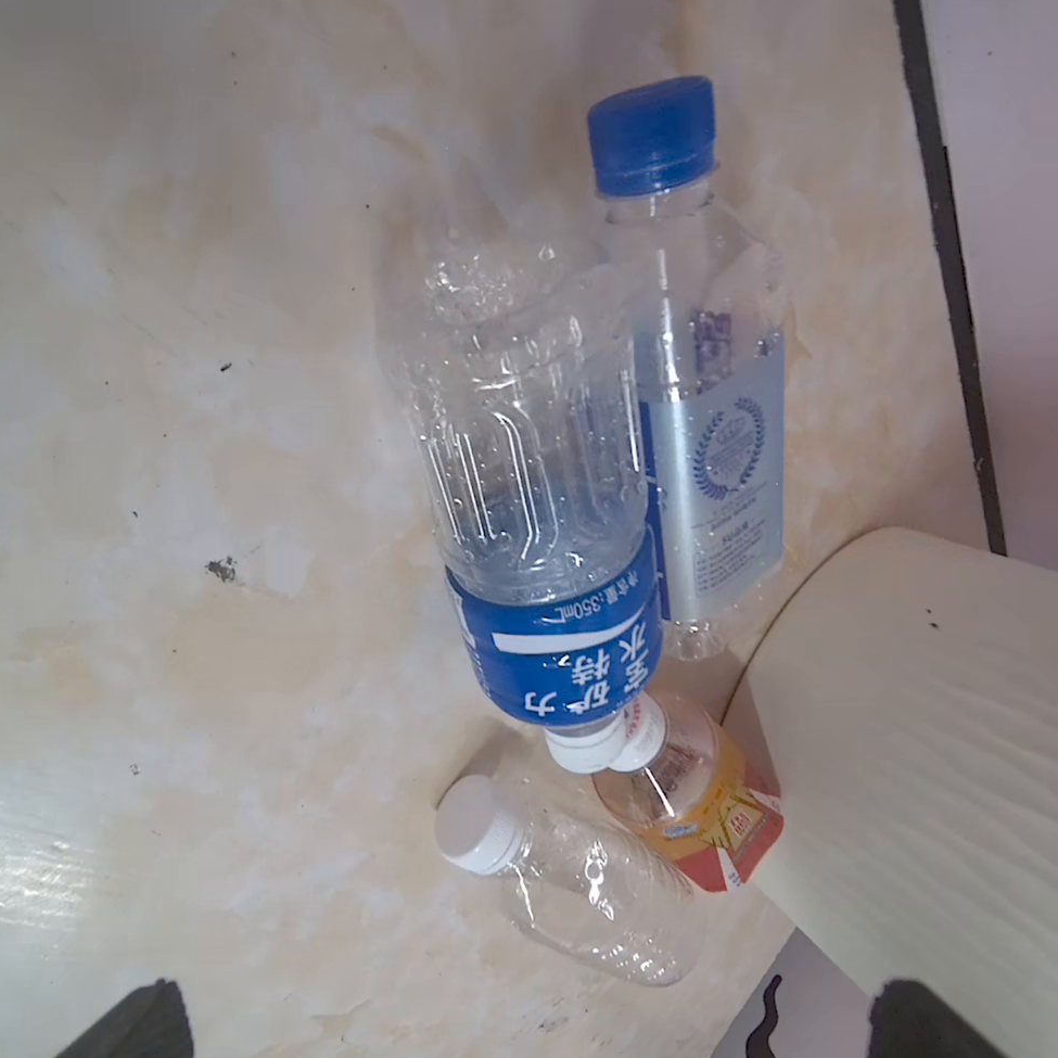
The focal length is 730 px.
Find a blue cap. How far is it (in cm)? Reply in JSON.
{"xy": [651, 128], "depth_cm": 17.9}
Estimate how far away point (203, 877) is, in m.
0.23
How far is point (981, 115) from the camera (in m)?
0.33
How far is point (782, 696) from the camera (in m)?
0.37
